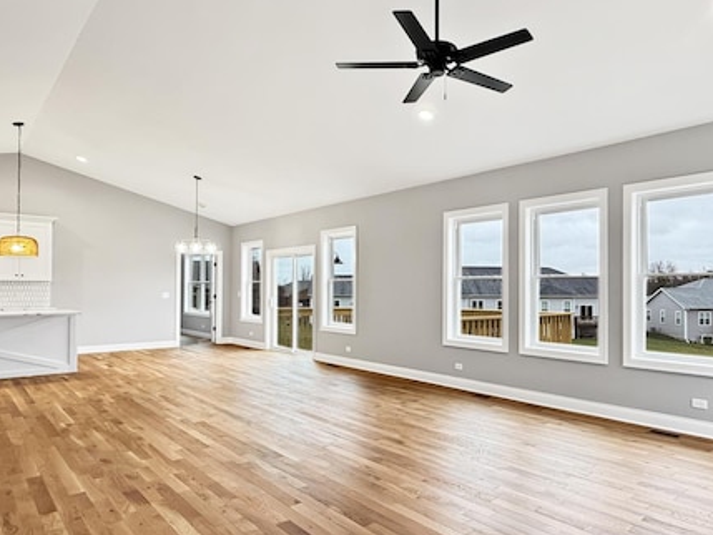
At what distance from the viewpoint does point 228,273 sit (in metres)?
12.4

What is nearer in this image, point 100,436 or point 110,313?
point 100,436

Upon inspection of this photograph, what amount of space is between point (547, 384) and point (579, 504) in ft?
8.71

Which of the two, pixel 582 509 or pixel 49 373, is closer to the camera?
pixel 582 509

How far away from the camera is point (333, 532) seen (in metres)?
2.84

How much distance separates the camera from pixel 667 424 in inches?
178

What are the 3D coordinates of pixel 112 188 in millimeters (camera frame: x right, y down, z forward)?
(-4734, -1551, 11015)

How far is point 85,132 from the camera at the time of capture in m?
8.21

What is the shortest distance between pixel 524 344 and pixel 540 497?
2857mm

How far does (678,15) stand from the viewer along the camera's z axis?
326cm

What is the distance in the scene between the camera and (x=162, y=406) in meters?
5.97

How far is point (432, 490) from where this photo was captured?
3347 mm

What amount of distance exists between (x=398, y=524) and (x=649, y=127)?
410cm

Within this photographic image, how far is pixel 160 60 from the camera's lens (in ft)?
18.0

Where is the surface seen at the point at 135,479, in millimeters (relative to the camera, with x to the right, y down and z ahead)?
(-1475, 1442, 3755)

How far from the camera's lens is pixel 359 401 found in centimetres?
607

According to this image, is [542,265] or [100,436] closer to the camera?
[100,436]

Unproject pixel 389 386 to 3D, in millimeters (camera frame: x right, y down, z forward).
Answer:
(468, 1586, 6943)

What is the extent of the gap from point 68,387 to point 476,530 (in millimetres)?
6137

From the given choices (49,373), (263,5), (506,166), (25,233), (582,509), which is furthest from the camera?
(25,233)

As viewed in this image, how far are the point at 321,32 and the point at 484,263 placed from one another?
3.45 metres

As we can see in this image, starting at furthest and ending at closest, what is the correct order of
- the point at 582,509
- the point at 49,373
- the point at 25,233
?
the point at 25,233 > the point at 49,373 > the point at 582,509

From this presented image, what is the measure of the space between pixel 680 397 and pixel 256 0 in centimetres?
495
